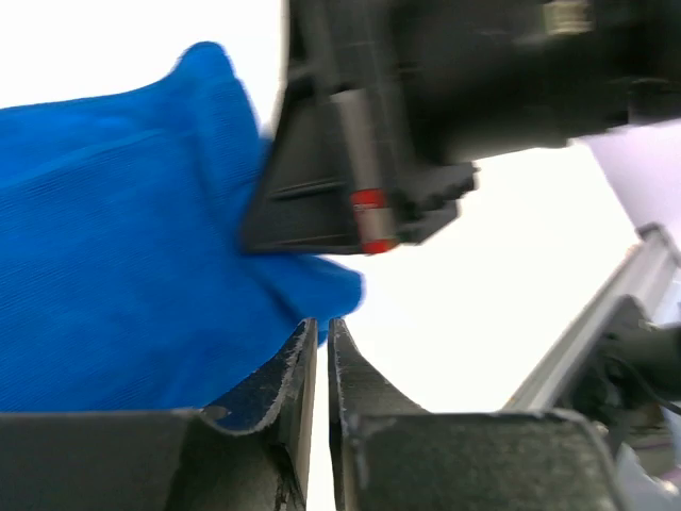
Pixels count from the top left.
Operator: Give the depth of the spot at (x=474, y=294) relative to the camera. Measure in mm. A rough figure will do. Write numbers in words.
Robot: three hundred fifteen millimetres
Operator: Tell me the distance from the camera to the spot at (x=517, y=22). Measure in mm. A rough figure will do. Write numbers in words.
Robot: ninety-eight millimetres
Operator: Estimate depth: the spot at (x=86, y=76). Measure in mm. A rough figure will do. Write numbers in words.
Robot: two hundred eleven millimetres
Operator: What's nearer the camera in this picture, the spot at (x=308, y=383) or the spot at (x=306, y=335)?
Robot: the spot at (x=308, y=383)
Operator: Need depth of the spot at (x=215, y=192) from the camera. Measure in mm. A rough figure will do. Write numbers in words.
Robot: two hundred two millimetres
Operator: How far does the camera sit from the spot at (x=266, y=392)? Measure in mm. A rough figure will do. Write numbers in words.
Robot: eighty-four millimetres
